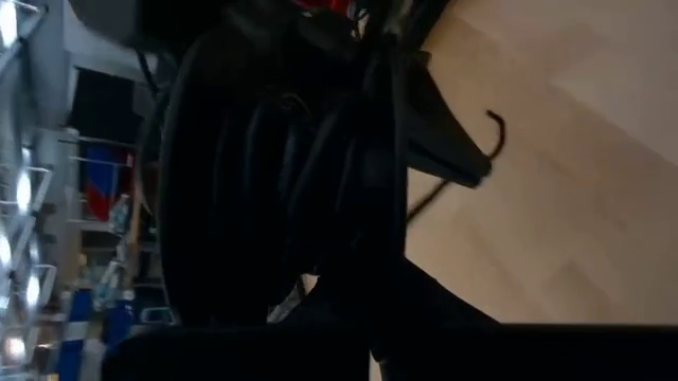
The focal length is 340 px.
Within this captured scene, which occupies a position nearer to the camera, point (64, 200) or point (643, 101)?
point (643, 101)

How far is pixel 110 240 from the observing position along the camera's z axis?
13.957ft

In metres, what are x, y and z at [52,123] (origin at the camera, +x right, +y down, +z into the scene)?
(-3.379, -0.816, 3.964)

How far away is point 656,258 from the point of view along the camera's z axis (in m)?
0.216

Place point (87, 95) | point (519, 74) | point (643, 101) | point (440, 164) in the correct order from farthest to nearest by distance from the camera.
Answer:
1. point (87, 95)
2. point (519, 74)
3. point (643, 101)
4. point (440, 164)

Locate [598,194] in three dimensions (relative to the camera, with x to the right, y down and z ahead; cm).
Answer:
(18.5, 0.1, 24.4)

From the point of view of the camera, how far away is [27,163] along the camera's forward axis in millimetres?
3924

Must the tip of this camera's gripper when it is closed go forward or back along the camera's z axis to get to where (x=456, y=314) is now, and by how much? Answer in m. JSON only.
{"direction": "back", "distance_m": 0.048}

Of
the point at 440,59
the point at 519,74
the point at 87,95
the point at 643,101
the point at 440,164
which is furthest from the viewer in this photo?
the point at 87,95

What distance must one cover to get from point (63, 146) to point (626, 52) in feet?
17.025

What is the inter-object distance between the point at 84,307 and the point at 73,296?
172 mm

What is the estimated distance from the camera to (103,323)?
13.474 ft

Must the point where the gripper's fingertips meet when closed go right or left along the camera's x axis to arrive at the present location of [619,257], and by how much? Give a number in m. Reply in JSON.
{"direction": "right", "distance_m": 0.180}

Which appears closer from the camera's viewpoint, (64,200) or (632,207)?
(632,207)

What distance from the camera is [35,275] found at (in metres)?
4.044

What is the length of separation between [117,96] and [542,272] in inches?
184.70

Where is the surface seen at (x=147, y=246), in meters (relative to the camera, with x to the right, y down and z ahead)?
(-1.843, 0.506, 3.244)

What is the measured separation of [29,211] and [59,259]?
0.664 m

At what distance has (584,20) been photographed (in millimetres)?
262

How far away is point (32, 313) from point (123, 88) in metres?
2.907

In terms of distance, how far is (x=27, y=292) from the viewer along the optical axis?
4023 millimetres

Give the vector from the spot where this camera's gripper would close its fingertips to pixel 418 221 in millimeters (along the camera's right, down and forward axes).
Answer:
(79, 14, 286)

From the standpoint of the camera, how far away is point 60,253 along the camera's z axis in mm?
4123

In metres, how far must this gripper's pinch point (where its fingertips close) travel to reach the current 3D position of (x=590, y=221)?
0.220

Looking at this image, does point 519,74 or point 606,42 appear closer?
point 606,42

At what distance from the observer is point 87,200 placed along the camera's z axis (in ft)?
13.088

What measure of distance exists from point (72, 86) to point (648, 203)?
17.882 ft
